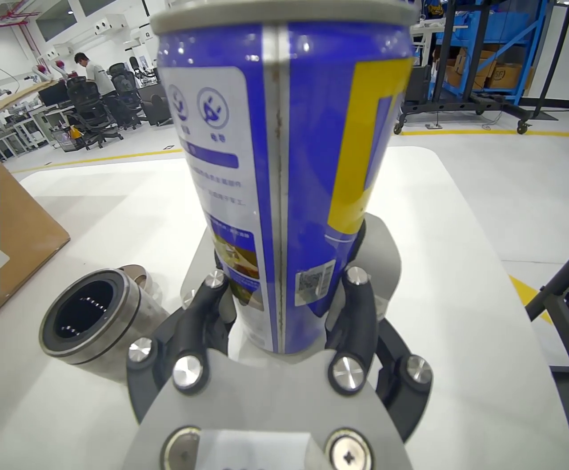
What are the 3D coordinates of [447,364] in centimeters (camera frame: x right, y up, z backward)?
(10.6, -8.2, -11.9)

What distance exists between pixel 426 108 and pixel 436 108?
3.39 inches

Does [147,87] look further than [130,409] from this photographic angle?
Yes

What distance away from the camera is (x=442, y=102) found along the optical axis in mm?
1715

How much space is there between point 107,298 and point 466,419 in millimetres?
221

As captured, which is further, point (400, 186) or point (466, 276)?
point (400, 186)

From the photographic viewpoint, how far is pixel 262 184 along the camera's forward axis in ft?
0.189

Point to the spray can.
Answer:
(284,155)

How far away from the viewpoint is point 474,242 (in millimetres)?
175

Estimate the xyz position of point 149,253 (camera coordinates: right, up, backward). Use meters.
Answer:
(-0.146, -0.028, -0.247)

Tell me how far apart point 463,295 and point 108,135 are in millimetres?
5145

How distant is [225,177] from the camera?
6.0 cm

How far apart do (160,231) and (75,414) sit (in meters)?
0.187

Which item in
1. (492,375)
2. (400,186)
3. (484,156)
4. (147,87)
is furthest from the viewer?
(147,87)

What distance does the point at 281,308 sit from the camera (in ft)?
0.305

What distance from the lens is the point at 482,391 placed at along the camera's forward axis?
0.344ft

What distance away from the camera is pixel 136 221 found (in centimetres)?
29.8

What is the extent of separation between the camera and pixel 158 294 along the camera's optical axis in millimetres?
202
